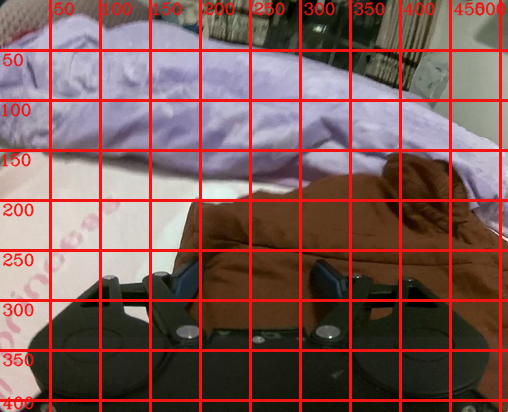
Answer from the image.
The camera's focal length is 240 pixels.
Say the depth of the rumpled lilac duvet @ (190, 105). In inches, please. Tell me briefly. Roughly 11.1 in from the viewpoint.
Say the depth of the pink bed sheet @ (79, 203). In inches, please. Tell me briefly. 8.0 in or so.
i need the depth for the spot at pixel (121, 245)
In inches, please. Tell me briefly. Roughly 7.2 in.
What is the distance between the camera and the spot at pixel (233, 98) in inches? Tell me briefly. I'd estimate 14.0 in.
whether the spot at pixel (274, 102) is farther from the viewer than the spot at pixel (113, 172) yes
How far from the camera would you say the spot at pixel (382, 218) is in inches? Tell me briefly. I'd say 9.2 in.
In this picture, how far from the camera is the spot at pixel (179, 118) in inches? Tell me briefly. The spot at pixel (179, 118) sits about 10.2 in away.
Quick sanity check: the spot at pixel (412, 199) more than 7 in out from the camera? yes
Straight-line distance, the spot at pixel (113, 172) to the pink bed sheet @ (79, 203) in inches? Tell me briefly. 2.4 in
